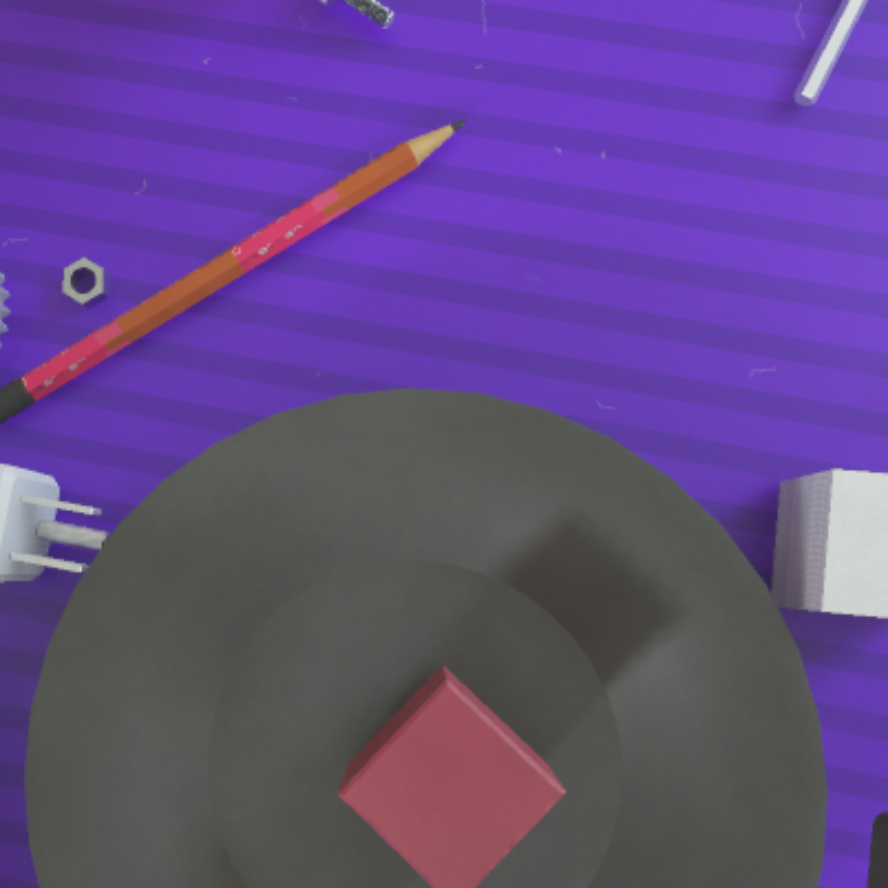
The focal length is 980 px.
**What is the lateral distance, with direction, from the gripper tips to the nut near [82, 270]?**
The side-to-side move that centers the gripper on the nut near [82, 270] is 6.4 centimetres left.

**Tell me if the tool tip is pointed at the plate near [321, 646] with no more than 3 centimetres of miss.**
yes

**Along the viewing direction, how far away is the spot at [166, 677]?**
The spot at [166, 677] lies at roughly 22.2 centimetres from the camera.

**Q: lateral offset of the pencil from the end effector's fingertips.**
Seen from the wrist camera, the pencil is offset from the fingertips by 3.2 centimetres left.

